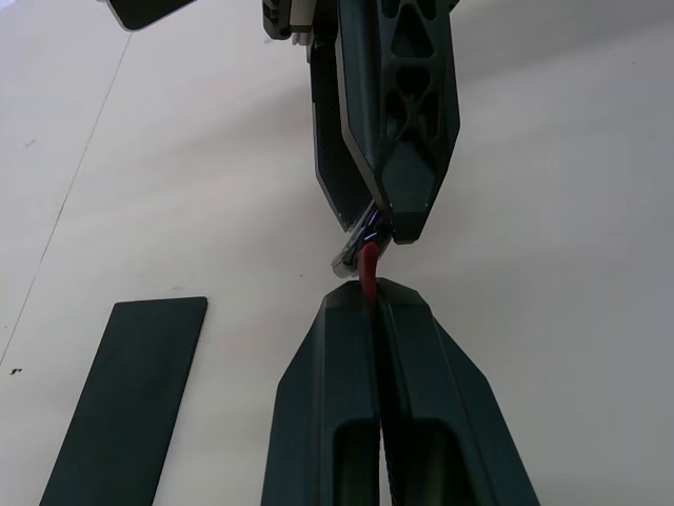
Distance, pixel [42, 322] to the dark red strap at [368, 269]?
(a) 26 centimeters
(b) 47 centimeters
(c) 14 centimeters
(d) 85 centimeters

(a)

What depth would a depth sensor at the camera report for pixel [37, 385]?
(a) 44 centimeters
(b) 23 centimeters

(b)

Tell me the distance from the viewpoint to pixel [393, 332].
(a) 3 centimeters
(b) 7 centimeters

(b)

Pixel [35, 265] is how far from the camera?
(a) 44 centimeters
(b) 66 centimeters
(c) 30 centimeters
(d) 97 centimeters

(c)

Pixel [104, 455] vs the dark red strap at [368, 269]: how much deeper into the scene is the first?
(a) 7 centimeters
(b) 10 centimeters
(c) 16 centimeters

(b)

